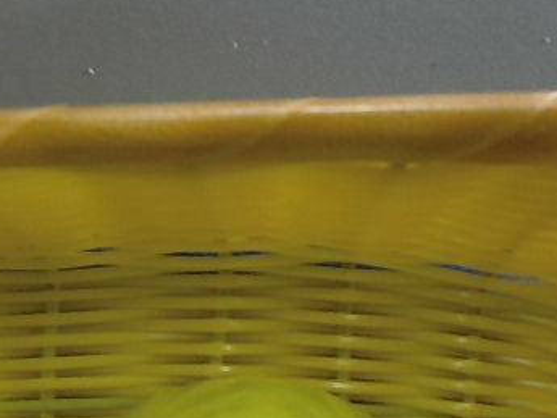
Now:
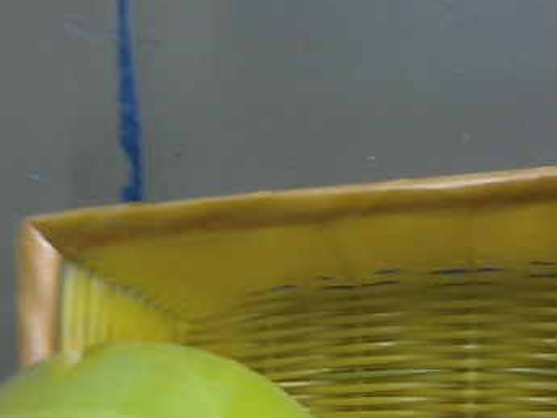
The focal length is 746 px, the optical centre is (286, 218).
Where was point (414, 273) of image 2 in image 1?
[135, 254]
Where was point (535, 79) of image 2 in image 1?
out of view
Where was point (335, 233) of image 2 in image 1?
out of view
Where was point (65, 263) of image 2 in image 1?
out of view
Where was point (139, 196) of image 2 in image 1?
out of view
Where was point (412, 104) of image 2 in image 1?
out of view
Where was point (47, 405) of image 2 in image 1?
moved
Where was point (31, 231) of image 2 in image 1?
out of view
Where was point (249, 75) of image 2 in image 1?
out of view
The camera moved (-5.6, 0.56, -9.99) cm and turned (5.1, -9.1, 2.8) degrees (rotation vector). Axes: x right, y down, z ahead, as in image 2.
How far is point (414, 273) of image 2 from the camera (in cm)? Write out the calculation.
Match in image 1: (135, 254)
Lens distortion: small
Corrected for the turn = (135, 254) rotated by (-5.1, 9.1, -2.8) degrees = (258, 324)
Shift in x = 258 − 414 = -156 px
Pixels from centre = 258 − 286 = -28 px
Depth = (focal length × move right − pixels from centre × move ahead) ÷ shift = (746 × (-5.6) − (-28) × (-9.99)) ÷ (-156) = (-4177.6 − 279.72) ÷ (-156) = -4457.32 ÷ (-156) = 28.6 cm
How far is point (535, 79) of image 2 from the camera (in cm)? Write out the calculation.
Match in image 1: out of view, so can't triangulate
Estimated depth ≈ 29.8 cm
